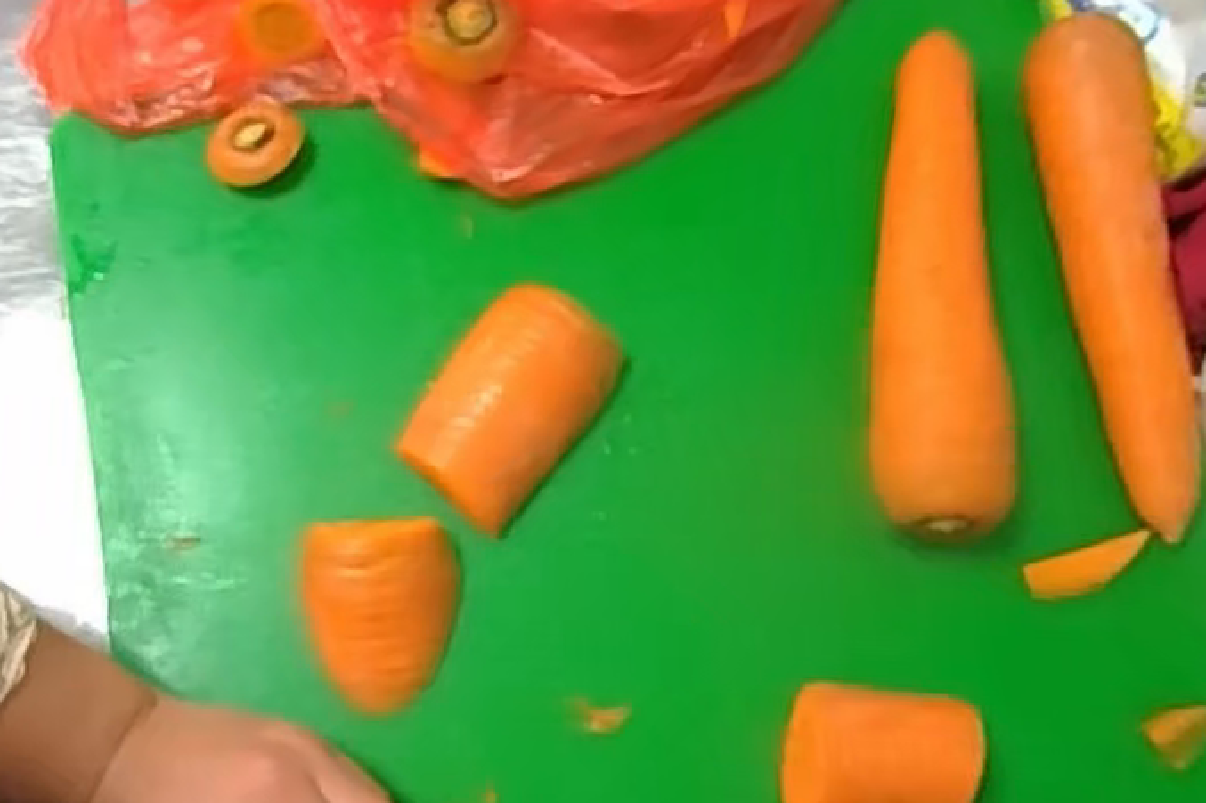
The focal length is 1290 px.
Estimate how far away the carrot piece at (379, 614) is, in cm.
45.7
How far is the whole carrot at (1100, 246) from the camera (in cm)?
47.2
